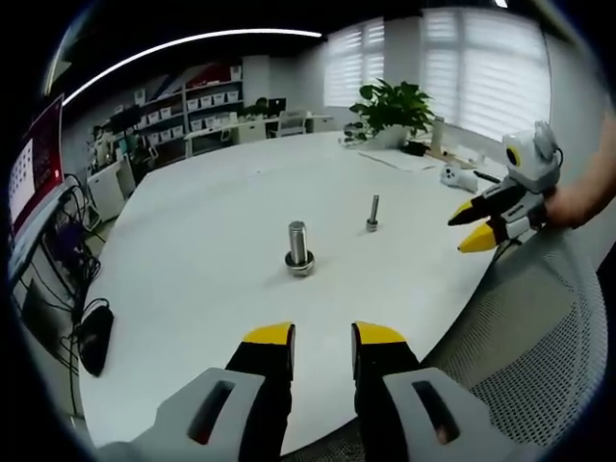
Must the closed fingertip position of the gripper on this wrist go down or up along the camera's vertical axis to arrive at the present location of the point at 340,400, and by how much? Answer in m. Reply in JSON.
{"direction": "down", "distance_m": 0.096}

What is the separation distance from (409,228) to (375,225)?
0.232 feet

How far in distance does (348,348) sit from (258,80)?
6004 mm

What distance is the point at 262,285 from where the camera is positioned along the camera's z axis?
245mm

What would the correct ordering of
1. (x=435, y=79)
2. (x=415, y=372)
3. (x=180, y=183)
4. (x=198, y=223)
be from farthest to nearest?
(x=435, y=79), (x=180, y=183), (x=198, y=223), (x=415, y=372)

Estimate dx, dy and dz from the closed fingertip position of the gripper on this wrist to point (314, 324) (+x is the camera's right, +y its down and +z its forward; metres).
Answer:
(-0.003, 0.046, 0.078)

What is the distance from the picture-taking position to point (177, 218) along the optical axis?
38.1 centimetres

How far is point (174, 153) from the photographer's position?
12.687ft

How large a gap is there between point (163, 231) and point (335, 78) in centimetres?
445.1

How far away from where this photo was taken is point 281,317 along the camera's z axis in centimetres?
20.8

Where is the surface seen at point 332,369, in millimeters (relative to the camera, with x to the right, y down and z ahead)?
(12, 126, 161)

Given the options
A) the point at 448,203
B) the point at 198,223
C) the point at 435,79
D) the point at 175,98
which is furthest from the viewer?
the point at 175,98

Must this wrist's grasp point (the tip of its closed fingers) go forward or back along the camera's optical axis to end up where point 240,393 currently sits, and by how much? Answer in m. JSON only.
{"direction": "back", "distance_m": 0.076}

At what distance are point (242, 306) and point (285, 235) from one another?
144 mm

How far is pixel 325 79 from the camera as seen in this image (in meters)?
3.54

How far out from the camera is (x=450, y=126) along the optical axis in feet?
6.24

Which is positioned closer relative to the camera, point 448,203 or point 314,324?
point 314,324

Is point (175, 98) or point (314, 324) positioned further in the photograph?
point (175, 98)

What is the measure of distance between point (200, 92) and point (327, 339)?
5.96m

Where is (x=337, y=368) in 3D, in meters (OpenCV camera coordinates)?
(0.017, 0.126, 0.162)

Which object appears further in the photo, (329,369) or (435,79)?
(435,79)

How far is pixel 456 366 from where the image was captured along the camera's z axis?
0.14 m

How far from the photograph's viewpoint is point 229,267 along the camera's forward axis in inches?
10.60

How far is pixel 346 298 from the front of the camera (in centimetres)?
22.9

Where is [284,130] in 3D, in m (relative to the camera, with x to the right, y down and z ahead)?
(-0.546, -1.614, 2.848)

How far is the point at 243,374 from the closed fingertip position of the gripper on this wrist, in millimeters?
70

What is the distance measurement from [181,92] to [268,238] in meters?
5.88
